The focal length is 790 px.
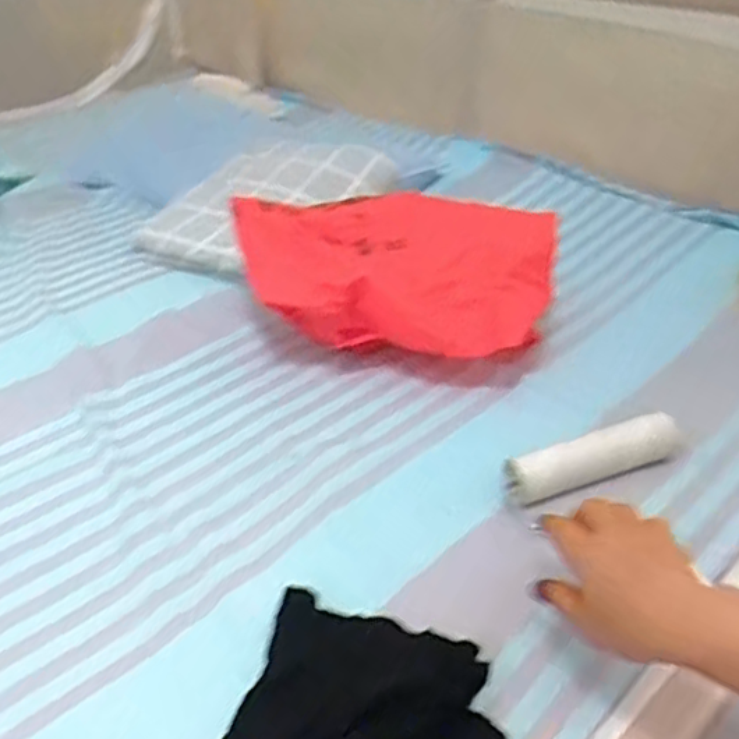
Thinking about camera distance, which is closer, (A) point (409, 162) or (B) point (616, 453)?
(B) point (616, 453)

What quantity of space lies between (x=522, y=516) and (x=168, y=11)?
5.566 feet

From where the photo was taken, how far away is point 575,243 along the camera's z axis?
51.33 inches

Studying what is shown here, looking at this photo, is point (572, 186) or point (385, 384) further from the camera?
point (572, 186)

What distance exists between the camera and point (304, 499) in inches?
26.88

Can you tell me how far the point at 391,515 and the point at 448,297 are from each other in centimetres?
26.9

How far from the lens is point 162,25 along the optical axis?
76.54 inches

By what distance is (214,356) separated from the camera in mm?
870

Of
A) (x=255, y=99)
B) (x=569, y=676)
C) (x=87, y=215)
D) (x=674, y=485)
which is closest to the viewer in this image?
(x=569, y=676)

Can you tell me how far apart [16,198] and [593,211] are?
932mm

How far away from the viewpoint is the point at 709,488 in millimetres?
670

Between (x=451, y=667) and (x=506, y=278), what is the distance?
0.433 metres

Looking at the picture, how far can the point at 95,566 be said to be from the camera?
648 mm

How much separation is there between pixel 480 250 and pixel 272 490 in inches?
13.50

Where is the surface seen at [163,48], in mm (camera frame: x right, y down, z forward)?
(-518, -809, 1981)

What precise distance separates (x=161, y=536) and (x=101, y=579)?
0.057 m

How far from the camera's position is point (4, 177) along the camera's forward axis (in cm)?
130.3

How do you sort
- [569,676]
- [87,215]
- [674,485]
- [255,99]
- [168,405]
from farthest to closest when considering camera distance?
[255,99] → [87,215] → [168,405] → [674,485] → [569,676]

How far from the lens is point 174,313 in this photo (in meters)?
0.951

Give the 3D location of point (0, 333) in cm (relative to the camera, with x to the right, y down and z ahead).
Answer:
(-46.0, -4.4, 98.2)

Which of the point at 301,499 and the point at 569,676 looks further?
the point at 301,499

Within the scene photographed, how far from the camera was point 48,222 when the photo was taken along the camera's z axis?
1.249 metres

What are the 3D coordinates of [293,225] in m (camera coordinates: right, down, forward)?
(-0.084, -0.159, 0.869)
